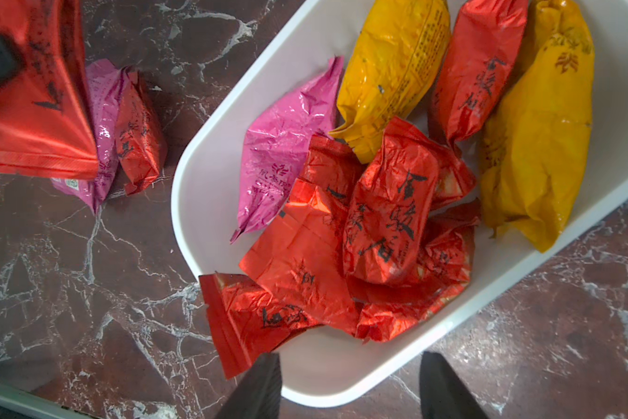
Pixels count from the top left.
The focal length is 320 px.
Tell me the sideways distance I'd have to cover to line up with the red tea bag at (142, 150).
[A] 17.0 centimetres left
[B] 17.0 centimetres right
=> [A]
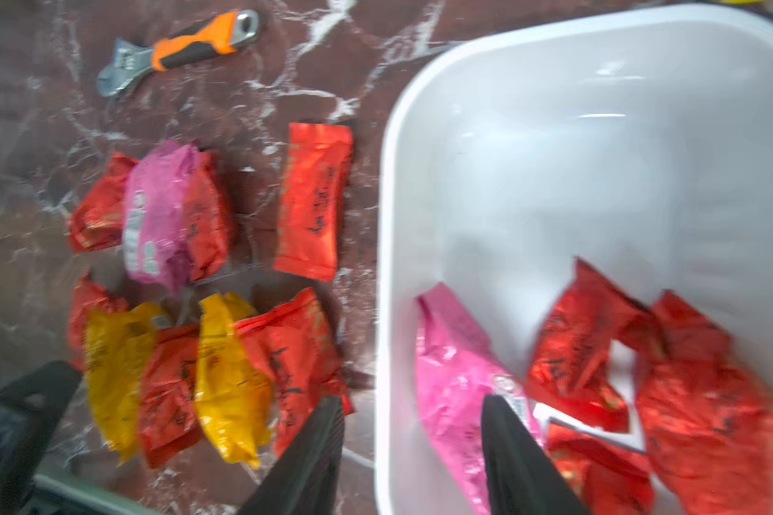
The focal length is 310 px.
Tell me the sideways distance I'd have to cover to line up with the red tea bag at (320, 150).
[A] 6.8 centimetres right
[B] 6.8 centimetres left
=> [B]
